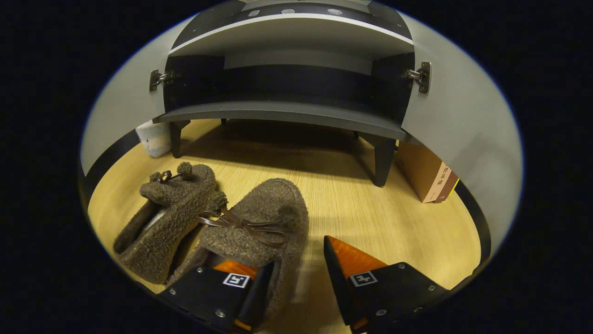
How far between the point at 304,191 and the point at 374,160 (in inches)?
8.40

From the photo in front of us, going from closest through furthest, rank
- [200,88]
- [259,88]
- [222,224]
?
1. [222,224]
2. [200,88]
3. [259,88]

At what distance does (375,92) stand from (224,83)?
0.485m

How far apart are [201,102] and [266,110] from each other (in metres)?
0.237

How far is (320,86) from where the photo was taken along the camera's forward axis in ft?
1.262

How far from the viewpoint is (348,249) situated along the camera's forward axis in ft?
0.338

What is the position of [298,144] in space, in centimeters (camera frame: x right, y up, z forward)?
(0.5, 6.5, 36.8)

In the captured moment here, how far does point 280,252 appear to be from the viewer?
101 mm

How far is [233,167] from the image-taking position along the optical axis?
275mm

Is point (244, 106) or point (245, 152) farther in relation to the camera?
point (245, 152)

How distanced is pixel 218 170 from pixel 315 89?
37.0 cm

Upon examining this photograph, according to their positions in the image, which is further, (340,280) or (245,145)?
(245,145)

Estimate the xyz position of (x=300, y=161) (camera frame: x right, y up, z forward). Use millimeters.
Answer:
(9, 13, 306)

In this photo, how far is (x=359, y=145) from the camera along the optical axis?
0.395m

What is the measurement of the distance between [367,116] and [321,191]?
0.531 ft

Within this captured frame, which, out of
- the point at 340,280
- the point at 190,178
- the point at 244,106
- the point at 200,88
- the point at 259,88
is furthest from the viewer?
the point at 259,88

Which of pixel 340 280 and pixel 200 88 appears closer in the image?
pixel 340 280

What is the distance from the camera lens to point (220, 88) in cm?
40.7

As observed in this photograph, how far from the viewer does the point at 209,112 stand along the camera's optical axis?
18.8cm

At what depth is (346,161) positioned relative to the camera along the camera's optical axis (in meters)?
0.318

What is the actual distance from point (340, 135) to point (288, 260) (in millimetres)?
416

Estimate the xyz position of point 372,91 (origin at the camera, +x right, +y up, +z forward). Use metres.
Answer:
(0.220, 0.252, 0.342)

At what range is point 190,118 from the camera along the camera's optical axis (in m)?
0.195
